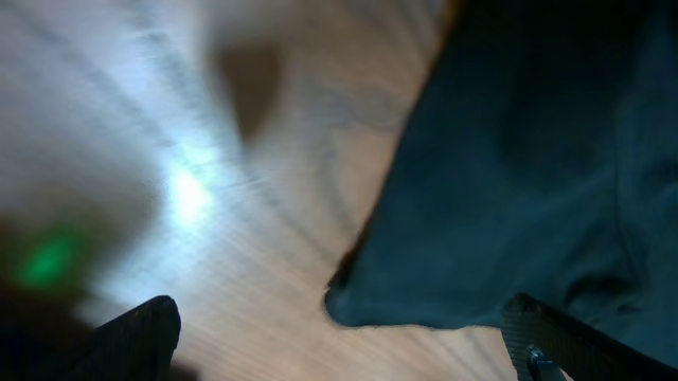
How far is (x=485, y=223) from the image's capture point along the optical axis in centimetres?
16.7

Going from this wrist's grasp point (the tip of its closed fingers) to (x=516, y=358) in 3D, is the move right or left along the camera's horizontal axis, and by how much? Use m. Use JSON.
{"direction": "right", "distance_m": 0.046}

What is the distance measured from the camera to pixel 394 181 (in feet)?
0.484

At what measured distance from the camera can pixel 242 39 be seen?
4.31 inches

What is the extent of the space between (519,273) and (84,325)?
223mm

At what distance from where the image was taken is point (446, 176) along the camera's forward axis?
0.493 ft

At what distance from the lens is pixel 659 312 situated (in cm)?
23.7

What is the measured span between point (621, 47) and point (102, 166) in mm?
201

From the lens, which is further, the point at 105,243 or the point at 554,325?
the point at 105,243

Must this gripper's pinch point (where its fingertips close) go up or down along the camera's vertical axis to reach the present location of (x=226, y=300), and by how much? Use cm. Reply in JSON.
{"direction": "down", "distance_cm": 1.9}

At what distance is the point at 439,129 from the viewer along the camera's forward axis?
0.453ft

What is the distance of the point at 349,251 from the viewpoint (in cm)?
16.4

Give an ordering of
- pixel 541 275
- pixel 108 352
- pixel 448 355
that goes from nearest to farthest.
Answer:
pixel 108 352
pixel 541 275
pixel 448 355

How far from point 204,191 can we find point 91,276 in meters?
0.067

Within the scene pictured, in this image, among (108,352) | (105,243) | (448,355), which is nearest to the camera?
(108,352)

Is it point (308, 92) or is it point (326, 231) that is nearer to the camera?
point (308, 92)

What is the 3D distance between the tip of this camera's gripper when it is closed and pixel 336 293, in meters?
0.084

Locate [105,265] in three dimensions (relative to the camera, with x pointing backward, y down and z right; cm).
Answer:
(-14.5, 3.1, -10.1)

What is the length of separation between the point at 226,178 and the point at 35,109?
0.063m

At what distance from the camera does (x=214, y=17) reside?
0.344 feet

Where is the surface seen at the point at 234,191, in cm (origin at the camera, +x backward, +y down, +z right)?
(-13.7, 0.0, -4.3)

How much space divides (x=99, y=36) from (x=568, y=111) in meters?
0.174

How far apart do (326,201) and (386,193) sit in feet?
0.085

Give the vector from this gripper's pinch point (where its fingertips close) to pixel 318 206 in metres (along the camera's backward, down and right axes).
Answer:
(-0.052, -0.027, -0.009)

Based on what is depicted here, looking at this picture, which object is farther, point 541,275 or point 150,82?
point 541,275

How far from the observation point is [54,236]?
0.441 ft

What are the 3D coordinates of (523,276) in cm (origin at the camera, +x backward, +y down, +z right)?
(-19.3, 4.8, 10.3)
